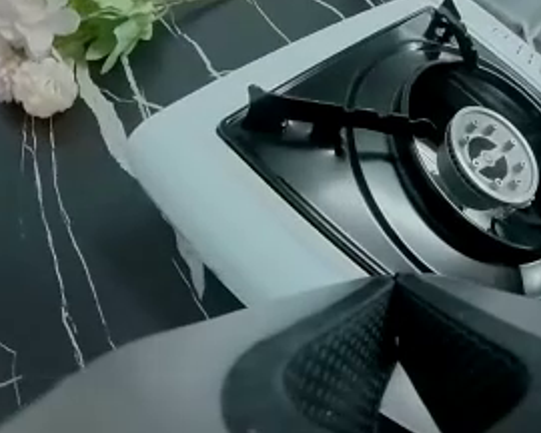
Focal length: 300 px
Is the stove at (225, 187) less than 30cm away from where the picture was taken? Answer yes or no.

Yes

camera to point (401, 147) longer than camera to point (423, 35)? Answer yes or no.

No

how far between the stove at (225, 187) and point (295, 185)
I need it in centimetres. Tell me briefly.

approx 3.0cm

Along the viewing direction, how far away is point (159, 317) in centimetres? Tell me briefly.

Looks like 18.1cm.

Depth estimate for point (489, 103), please. I need it in centimetres. Tell me briefly.

Somewhere near 15.5cm.

What's the z-distance of point (295, 185) from the camera in centimetres? Tell me briefly.

Maybe 13.2cm.

